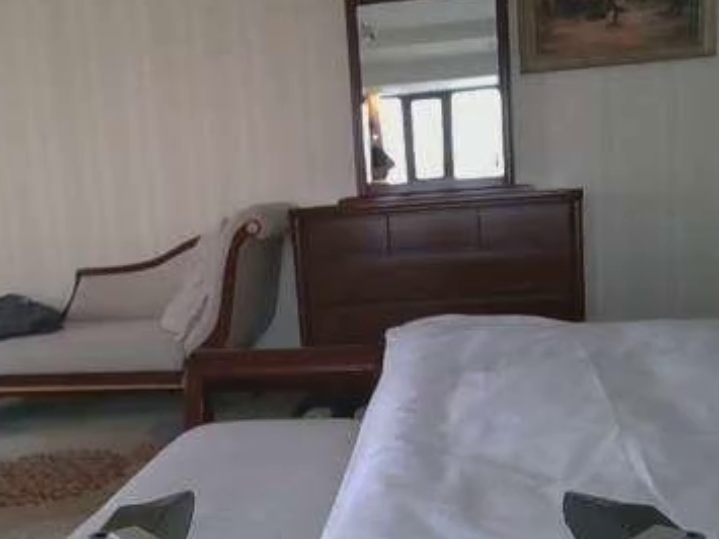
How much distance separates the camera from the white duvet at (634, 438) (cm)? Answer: Looks like 89.5cm.
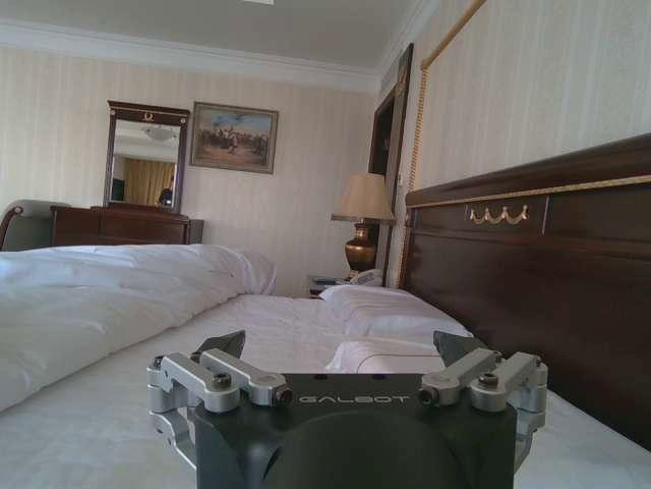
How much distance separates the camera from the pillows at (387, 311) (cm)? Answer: Looks like 138.4cm.
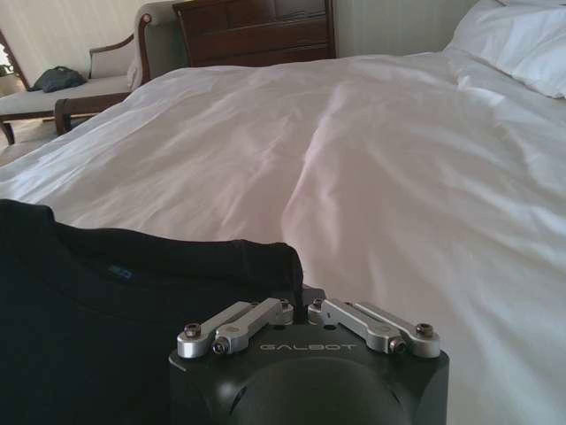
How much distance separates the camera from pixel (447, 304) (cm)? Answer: Looks like 26.8cm.
